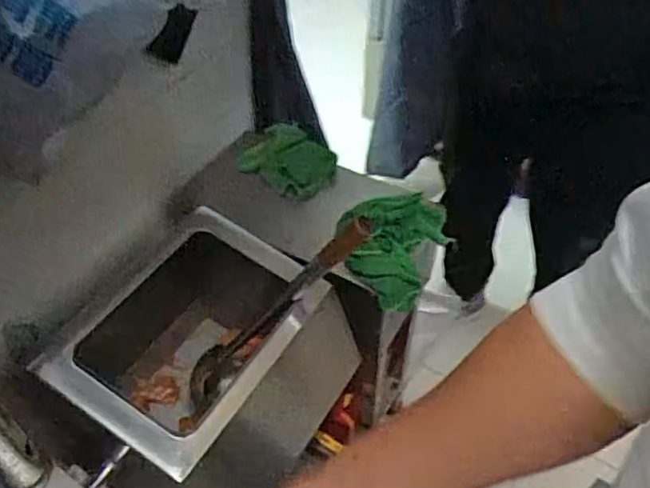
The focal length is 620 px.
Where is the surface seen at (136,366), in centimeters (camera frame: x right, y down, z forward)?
(-32.3, 21.0, 106.2)

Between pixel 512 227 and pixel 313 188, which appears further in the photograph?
pixel 512 227

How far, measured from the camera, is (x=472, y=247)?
1491 mm

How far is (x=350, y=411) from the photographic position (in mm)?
1252

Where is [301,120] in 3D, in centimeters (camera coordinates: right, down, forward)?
(-5.0, -25.9, 129.8)

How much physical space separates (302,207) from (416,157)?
0.99 metres

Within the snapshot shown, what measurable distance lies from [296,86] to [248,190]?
246 millimetres

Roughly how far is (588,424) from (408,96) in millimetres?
1529

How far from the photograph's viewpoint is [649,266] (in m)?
0.31

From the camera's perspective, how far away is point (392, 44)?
152.5 centimetres

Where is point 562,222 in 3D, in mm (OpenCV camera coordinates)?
(557, -52, 1454)

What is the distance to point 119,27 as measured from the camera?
0.74 metres

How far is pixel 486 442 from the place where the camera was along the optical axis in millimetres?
403

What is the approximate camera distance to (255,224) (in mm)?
1175

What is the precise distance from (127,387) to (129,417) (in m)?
0.35

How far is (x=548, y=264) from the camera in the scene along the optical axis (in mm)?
1578

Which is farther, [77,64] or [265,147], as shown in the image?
[265,147]

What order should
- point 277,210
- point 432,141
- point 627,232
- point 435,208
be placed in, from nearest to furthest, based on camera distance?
point 627,232 < point 435,208 < point 277,210 < point 432,141

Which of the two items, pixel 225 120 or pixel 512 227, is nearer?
pixel 225 120

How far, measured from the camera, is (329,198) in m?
1.12

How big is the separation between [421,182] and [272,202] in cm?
103.6

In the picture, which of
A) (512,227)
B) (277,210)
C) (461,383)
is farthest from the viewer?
(512,227)

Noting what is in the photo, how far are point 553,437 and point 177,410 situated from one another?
0.79 metres
